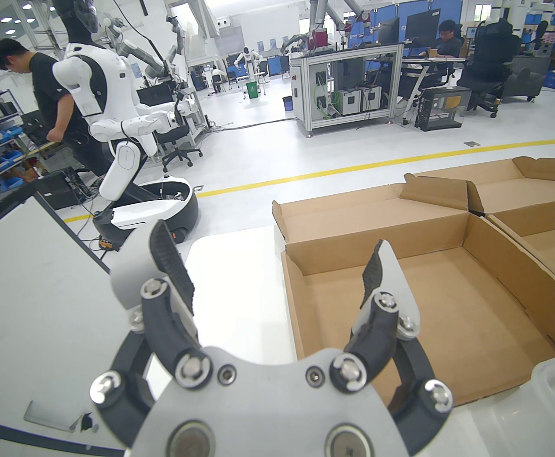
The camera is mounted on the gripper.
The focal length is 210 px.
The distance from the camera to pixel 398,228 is 0.332 meters.
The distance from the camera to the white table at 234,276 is 0.398 meters.
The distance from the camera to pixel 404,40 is 2.440 meters.
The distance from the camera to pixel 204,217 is 1.825 meters.
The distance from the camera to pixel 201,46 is 4.795 meters.
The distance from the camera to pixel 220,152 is 2.937 meters.
